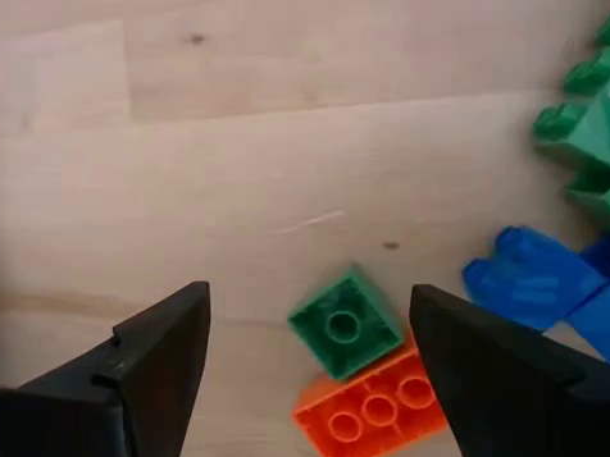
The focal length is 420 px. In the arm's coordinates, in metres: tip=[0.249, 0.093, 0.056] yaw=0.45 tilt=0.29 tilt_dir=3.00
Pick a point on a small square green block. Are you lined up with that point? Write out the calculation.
Small square green block: at (342, 325)
Spot straight below the gripper: (335, 249)
Offset right in the image ~ 0.005 m
Offset up in the image ~ -0.026 m
Image right, in the arm's axes = (cos(yaw), sin(yaw)) = (cos(0.45), sin(0.45)) = (0.900, 0.435)
Image up, in the arm's axes = (-sin(yaw), cos(yaw)) = (-0.435, 0.900)
Move = offset right * image right + offset up * image up = 0.005 * (0.900, 0.435) + (-0.026) * (-0.435, 0.900) = (0.016, -0.021) m
Goal = tip + move = (0.249, 0.093) + (0.016, -0.021) = (0.265, 0.072) m
Length of the move = sqrt(0.016**2 + (-0.021)**2) = 0.026 m
Lined up (within 0.02 m)? 0.026 >= 0.02, so no
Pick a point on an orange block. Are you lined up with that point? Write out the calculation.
Orange block: at (369, 403)
Spot straight below the gripper: (335, 249)
Offset right in the image ~ 0.017 m
Offset up in the image ~ -0.056 m
Image right, in the arm's axes = (cos(yaw), sin(yaw)) = (cos(0.45), sin(0.45)) = (0.900, 0.435)
Image up, in the arm's axes = (-sin(yaw), cos(yaw)) = (-0.435, 0.900)
Move = offset right * image right + offset up * image up = 0.017 * (0.900, 0.435) + (-0.056) * (-0.435, 0.900) = (0.040, -0.043) m
Goal = tip + move = (0.249, 0.093) + (0.040, -0.043) = (0.289, 0.050) m
Length of the move = sqrt(0.040**2 + (-0.043)**2) = 0.059 m
Lined up (within 0.02 m)? 0.059 >= 0.02, so no
